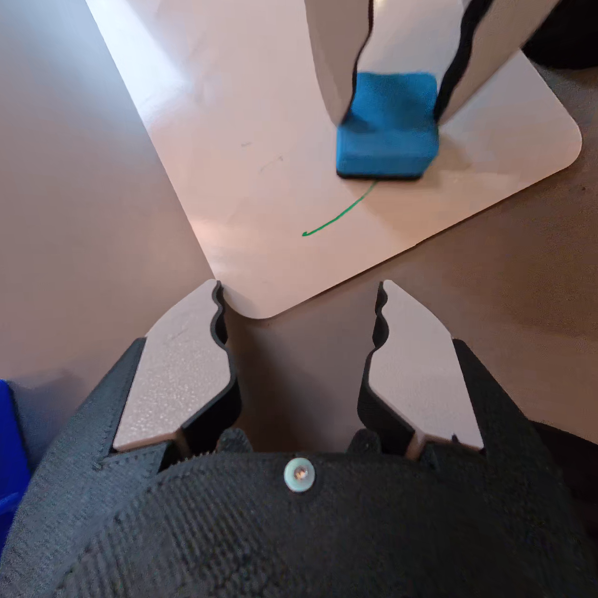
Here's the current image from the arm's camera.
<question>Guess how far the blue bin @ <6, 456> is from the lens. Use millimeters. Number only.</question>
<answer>119</answer>
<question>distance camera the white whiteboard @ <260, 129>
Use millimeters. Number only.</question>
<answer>157</answer>
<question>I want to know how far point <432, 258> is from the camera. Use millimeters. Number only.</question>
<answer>145</answer>
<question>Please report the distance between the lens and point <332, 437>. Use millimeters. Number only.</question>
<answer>134</answer>
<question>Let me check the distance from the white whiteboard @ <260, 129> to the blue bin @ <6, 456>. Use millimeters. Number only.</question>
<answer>209</answer>
